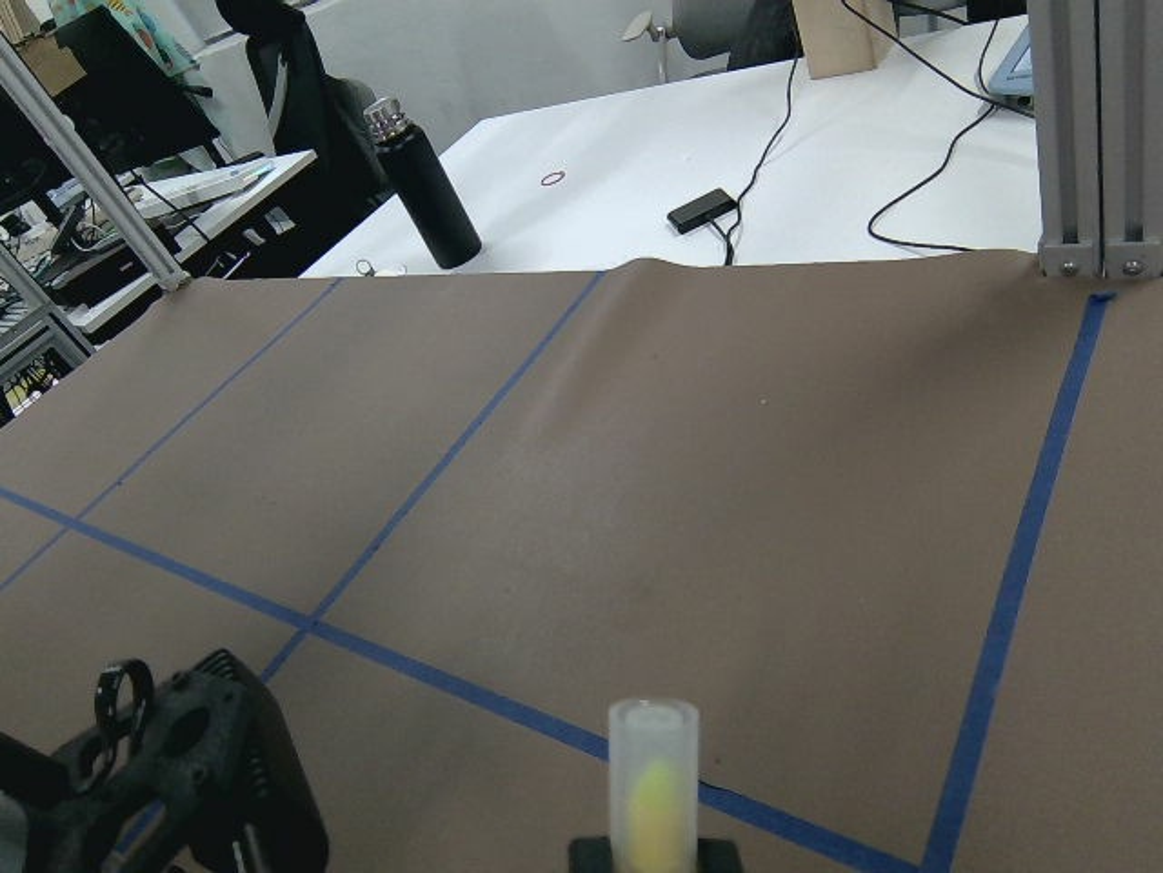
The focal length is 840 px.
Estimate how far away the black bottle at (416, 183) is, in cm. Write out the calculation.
Actual size ≈ 6.5 cm
Edge pixels: (398, 193), (441, 170)
Apparent size = √((441 − 398)² + (193 − 170)²) = 49 px
Distance from the camera = focal length × actual size / apparent size = 840 × 6.5 / 49 = 111.4 cm
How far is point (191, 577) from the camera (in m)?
0.658
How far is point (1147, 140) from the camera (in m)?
0.439
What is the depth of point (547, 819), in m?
0.389
